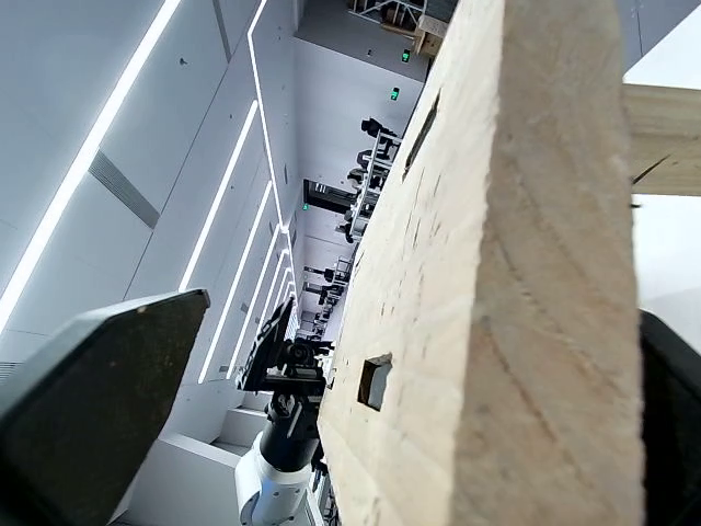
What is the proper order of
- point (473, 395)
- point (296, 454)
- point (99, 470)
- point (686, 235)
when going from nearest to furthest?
point (473, 395) → point (99, 470) → point (686, 235) → point (296, 454)

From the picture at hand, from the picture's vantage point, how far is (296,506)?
35.1 cm

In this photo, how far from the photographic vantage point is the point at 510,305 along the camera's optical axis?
3.8 centimetres

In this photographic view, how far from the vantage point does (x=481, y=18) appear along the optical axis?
2.72 inches

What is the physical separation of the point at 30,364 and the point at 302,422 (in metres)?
0.271

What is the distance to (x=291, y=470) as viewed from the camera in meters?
0.319

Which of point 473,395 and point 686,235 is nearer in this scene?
point 473,395

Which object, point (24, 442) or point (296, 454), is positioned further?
point (296, 454)

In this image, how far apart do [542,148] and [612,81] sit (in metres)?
0.017

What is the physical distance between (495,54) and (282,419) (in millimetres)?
317

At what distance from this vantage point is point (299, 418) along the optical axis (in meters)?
0.297

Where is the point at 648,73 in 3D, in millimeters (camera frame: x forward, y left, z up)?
(319, -282, 202)

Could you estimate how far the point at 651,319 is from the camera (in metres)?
0.063

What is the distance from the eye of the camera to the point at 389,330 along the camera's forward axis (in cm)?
6.8

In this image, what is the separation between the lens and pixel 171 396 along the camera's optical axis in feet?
0.252

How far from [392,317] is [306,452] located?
300 millimetres

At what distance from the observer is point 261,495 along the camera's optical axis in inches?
12.73

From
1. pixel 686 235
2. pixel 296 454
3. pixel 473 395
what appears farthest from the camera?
pixel 296 454

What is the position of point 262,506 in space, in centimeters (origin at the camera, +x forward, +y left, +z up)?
(32.8, 9.8, -22.4)

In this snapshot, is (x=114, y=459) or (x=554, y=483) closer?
(x=554, y=483)

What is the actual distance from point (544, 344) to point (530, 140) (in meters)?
0.026

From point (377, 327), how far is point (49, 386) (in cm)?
6.0

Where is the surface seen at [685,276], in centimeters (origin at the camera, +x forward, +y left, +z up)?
(24.0, -23.6, 0.2)
